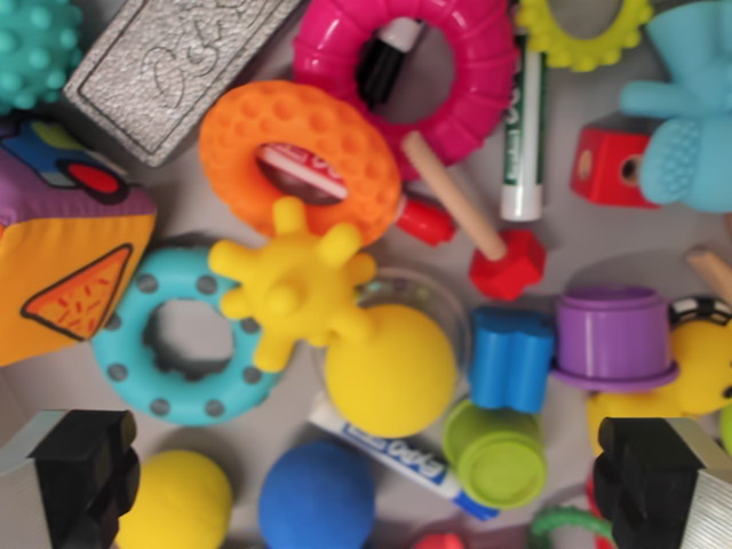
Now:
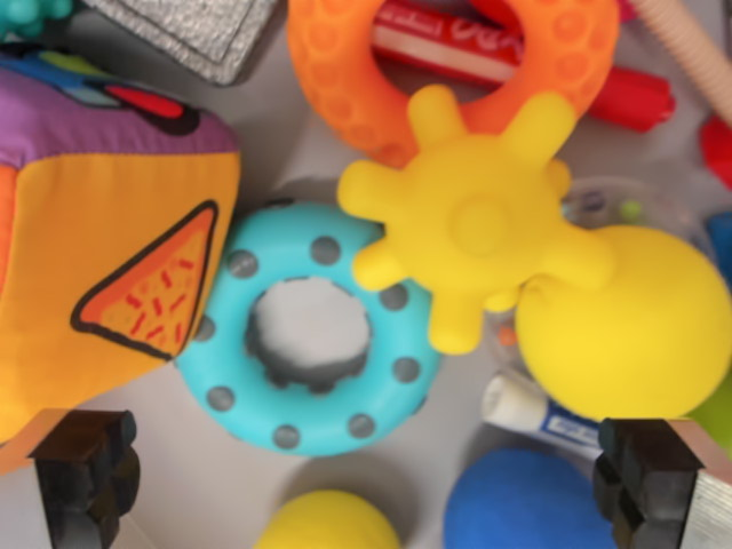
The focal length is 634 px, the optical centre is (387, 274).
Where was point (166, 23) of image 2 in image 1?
[120, 121]
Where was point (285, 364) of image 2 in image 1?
[174, 355]
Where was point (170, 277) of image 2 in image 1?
[91, 289]
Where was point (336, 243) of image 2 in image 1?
[215, 281]
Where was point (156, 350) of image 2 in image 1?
[73, 334]
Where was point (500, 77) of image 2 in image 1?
[341, 195]
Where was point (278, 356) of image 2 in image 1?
[167, 348]
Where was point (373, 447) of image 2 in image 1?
[223, 425]
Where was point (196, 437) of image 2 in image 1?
[96, 396]
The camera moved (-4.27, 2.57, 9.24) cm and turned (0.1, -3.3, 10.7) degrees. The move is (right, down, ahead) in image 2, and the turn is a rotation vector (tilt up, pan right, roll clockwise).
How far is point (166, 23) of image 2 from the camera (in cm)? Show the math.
Match in image 1: (120, 121)
Lens distortion: small
With the camera's turn undone = (120, 121) rotated by (-0.1, 3.3, -10.7) degrees = (139, 173)
Parallax in y = 173 - 23 = 150 px
Pixels from centre = 173 - 274 = -101 px
Depth = (focal length * move down - pixels from centre * move ahead) / parallax = (634 * 2.57 - (-101) * 9.24) / 150 = (1629.38 - (-933.24)) / 150 = 2562.62 / 150 = 17.1 cm
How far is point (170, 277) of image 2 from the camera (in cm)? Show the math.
Match in image 1: (91, 289)
Lens distortion: small
With the camera's turn undone = (91, 289) rotated by (-0.1, 3.3, -10.7) degrees = (142, 340)
Parallax in y = 340 - 277 = 63 px
Pixels from centre = 340 - 274 = 66 px
Depth = (focal length * move down - pixels from centre * move ahead) / parallax = (634 * 2.57 - 66 * 9.24) / 63 = (1629.38 - 609.84) / 63 = 1019.54 / 63 = 16.2 cm
